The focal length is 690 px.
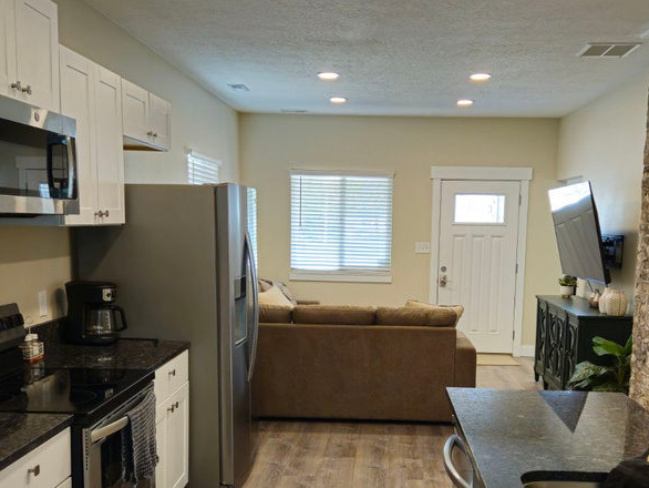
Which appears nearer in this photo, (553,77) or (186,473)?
(186,473)

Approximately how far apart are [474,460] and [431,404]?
3.33m

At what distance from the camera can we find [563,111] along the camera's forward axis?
23.5 ft

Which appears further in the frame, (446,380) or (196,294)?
(446,380)

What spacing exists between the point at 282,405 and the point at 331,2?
2897 millimetres

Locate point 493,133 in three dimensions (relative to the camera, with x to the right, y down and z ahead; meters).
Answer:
(1.91, -1.23, 7.81)

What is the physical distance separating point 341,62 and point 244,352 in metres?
2.33

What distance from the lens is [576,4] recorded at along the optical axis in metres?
3.65

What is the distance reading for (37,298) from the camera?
3.41m

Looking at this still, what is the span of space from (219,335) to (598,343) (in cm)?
270

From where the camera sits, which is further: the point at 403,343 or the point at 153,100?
the point at 403,343

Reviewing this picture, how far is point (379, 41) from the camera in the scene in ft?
14.9

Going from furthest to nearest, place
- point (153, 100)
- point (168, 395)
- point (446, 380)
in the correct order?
point (446, 380)
point (153, 100)
point (168, 395)

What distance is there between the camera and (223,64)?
5416 mm

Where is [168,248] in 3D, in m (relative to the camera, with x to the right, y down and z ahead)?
(-0.83, 0.03, 3.75)

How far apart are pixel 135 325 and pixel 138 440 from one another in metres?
1.13

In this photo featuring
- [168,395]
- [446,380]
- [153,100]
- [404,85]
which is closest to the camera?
[168,395]

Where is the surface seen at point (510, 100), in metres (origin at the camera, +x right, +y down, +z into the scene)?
(1.76, -1.34, 6.58)

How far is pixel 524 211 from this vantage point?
25.7 ft

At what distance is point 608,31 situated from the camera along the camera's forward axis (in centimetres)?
412

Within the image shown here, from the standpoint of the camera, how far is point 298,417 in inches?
206

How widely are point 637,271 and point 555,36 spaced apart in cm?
152

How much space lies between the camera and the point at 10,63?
251 cm
